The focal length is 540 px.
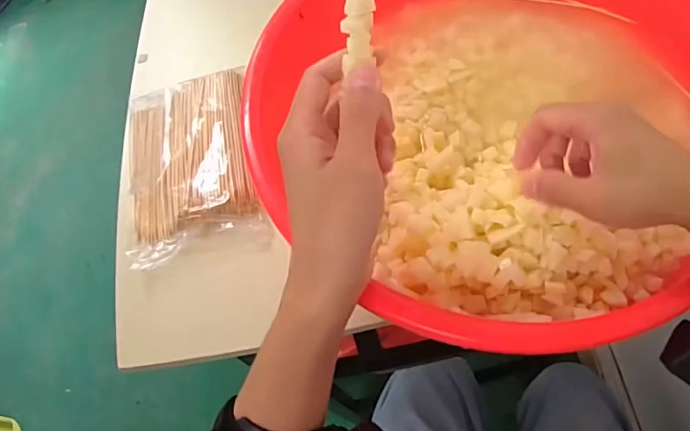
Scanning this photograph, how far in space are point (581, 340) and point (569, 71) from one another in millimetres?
263

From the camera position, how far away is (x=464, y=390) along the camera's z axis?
0.65 meters

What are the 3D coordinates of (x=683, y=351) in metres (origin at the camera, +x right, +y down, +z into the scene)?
(0.180, 0.081, 0.247)

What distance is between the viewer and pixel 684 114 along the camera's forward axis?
1.270 ft

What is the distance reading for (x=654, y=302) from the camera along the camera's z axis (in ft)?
0.82

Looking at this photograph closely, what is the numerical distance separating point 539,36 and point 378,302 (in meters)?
0.31

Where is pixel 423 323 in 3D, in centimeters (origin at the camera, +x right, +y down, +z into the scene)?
(4.0, 5.7, 27.6)

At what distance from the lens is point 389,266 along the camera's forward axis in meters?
0.35

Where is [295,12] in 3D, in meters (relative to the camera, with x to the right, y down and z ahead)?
(-0.042, -0.156, 0.399)

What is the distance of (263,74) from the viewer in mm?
378

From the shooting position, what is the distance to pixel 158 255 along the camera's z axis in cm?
45.6

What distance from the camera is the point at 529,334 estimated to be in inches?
10.38

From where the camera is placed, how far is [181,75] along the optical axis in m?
0.56

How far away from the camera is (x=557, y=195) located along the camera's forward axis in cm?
27.2

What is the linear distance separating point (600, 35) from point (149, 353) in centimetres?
49.7
